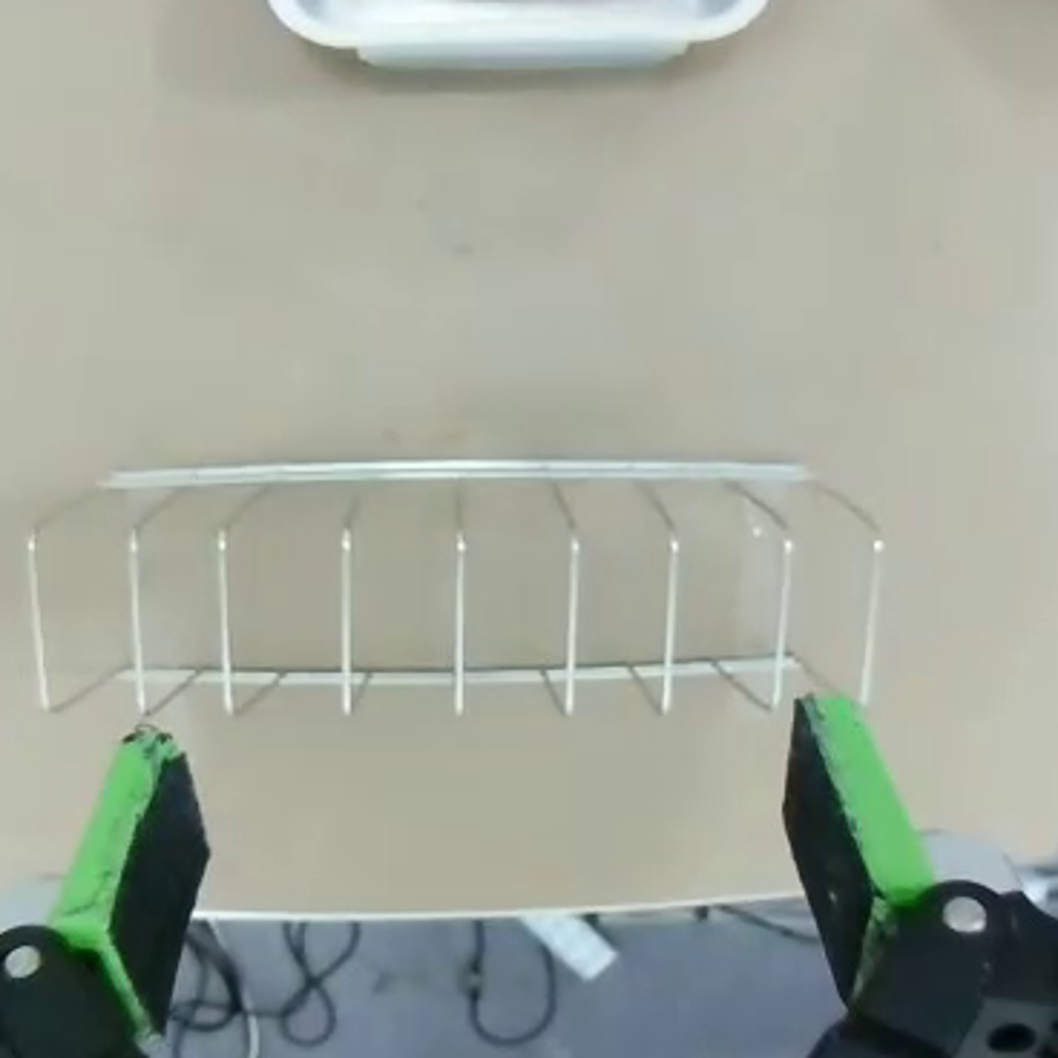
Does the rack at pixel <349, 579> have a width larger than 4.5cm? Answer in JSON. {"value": true}
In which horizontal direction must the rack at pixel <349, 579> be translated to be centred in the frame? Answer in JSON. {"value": "right"}
